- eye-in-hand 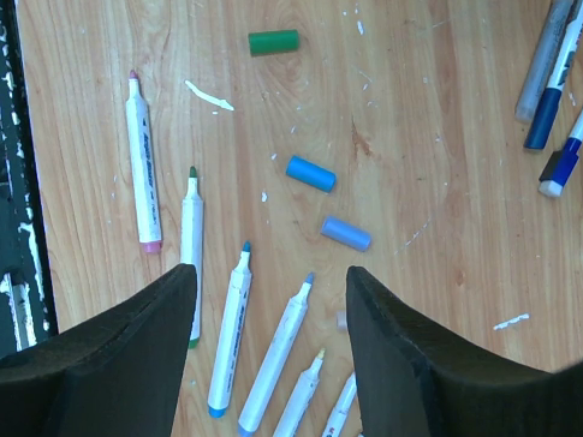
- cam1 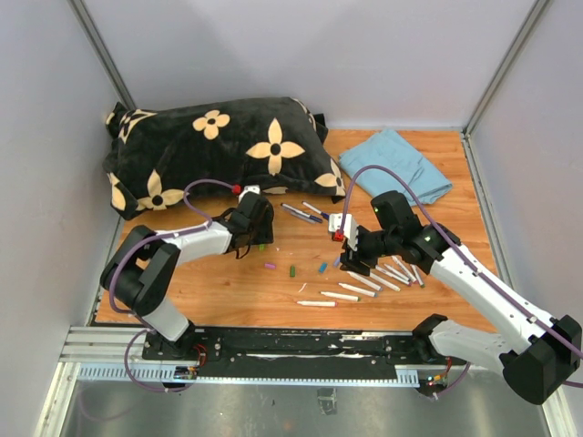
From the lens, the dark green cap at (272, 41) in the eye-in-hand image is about 28.7 cm away.
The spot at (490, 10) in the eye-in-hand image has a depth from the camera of 30.8 cm.
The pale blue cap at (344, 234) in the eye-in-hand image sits 29.4 cm from the camera.
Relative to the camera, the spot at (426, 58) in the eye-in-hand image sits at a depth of 30.5 cm.
